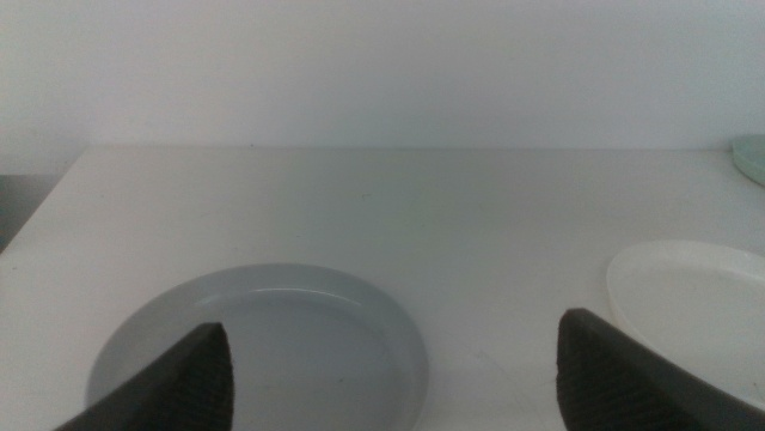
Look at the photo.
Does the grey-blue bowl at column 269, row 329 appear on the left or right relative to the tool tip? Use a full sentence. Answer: The lateral correction needed for the grey-blue bowl at column 269, row 329 is to the left.
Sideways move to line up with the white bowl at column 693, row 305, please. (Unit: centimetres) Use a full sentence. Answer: In the left-right direction, the white bowl at column 693, row 305 is displaced from the claw by 22.7 cm right.
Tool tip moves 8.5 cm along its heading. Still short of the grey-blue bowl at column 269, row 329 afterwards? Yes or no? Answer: Yes.
